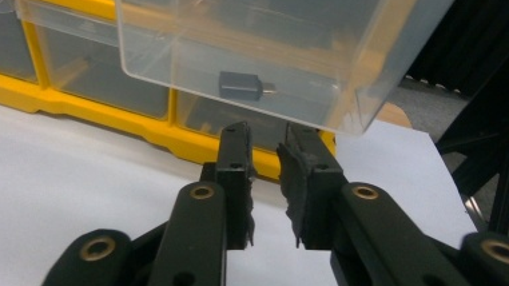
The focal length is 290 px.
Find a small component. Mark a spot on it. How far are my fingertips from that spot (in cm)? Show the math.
Where the fingertips would meet: pixel (260, 148), depth: about 11.2 cm
Small component: pixel (241, 86), depth: about 13.0 cm
Forward = object depth - fingertip depth = 13.0 - 11.2 = 1.8 cm
Right of the fingertips: about -0.7 cm
Down from the fingertips: about -2.7 cm
Straight-line distance = sqrt(forward^2 + right^2 + down^2) = sqrt(1.8^2 + (-0.7)^2 + (-2.7)^2) = 3.3 cm
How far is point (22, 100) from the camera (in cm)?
25.8
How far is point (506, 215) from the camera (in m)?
1.048
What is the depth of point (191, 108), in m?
0.239
